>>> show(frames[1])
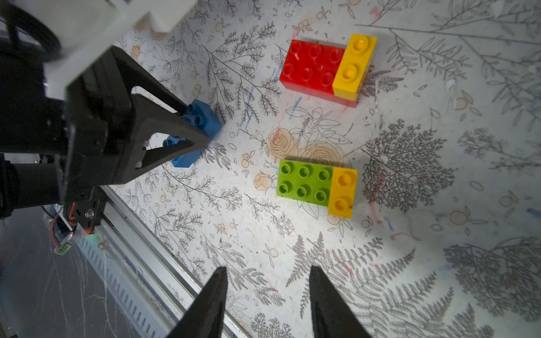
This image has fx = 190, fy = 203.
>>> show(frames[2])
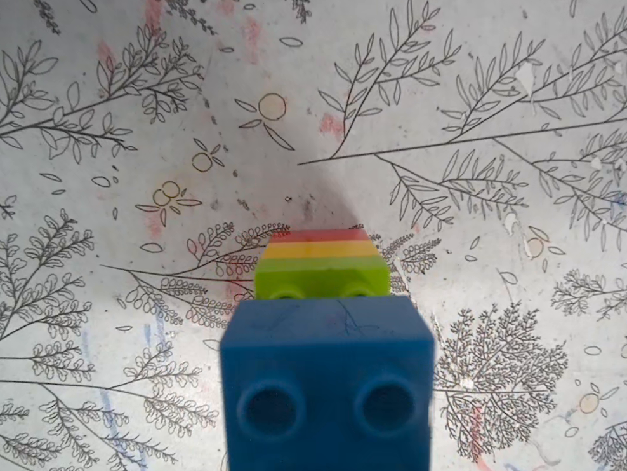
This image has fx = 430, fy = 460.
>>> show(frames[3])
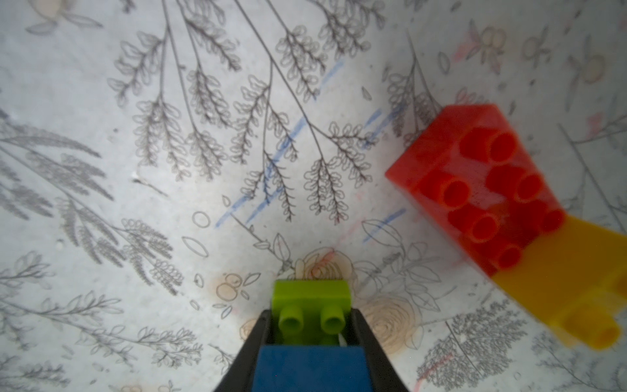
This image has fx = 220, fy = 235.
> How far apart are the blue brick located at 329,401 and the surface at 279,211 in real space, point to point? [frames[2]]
8.8 centimetres.
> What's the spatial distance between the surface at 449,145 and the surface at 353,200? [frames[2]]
3.8 centimetres.
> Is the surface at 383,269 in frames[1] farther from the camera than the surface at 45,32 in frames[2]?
Yes.
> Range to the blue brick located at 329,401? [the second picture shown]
6.3 centimetres.
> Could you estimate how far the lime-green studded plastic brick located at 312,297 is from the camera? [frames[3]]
8.7 centimetres.
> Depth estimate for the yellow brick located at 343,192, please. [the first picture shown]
13.2 centimetres.
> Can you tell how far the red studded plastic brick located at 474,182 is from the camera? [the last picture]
6.6 centimetres.
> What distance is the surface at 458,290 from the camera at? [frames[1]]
13.0 centimetres.
